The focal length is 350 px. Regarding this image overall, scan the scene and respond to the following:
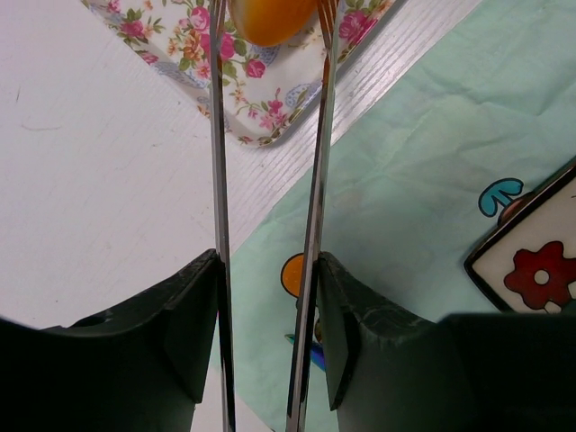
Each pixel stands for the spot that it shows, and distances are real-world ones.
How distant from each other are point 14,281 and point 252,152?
0.25 m

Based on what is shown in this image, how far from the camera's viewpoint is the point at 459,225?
8.55 inches

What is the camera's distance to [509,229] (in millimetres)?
197

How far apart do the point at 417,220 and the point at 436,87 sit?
8.0 centimetres

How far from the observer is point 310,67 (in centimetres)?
22.4

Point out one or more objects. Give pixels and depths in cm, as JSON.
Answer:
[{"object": "orange bun", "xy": [271, 18], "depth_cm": 19.0}, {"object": "floral tray", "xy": [181, 46], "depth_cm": 24.2}]

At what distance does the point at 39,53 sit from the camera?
273mm

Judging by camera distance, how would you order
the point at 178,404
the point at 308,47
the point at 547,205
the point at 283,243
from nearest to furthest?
the point at 178,404 → the point at 547,205 → the point at 308,47 → the point at 283,243

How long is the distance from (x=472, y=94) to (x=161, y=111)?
0.674ft

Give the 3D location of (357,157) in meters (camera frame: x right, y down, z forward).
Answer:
(0.049, -0.040, 0.227)

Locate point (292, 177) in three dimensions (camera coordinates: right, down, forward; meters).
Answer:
(0.007, -0.028, 0.239)

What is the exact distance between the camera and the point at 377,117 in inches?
8.66

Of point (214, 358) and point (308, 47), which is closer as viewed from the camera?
point (308, 47)

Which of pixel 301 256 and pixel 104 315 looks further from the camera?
pixel 301 256

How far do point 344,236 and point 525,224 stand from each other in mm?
103

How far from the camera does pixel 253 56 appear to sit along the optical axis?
23.1 cm

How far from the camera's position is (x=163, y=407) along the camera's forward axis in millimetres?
82

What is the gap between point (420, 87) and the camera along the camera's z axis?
8.32 inches
